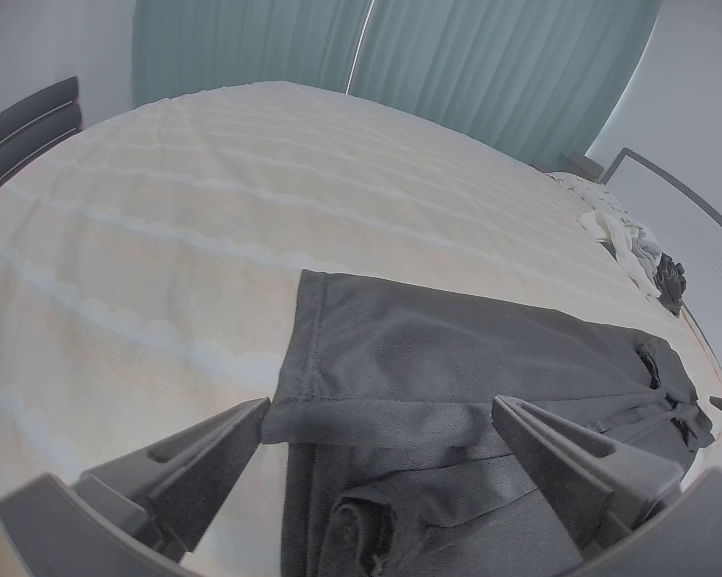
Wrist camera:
Say the depth of pixel (x=457, y=198). Roughly is fine.
approximately 13 inches

Quick check: how far is pixel (x=280, y=397) from pixel (x=537, y=190)? Roughly is fine.
approximately 34 inches

Can you tell me whether pixel (x=314, y=428) or pixel (x=326, y=83) is closer to the camera?
pixel (x=314, y=428)

Tell me how far into the scene pixel (x=280, y=397) sits, measured from the camera. Roughly is fine.
approximately 4 inches

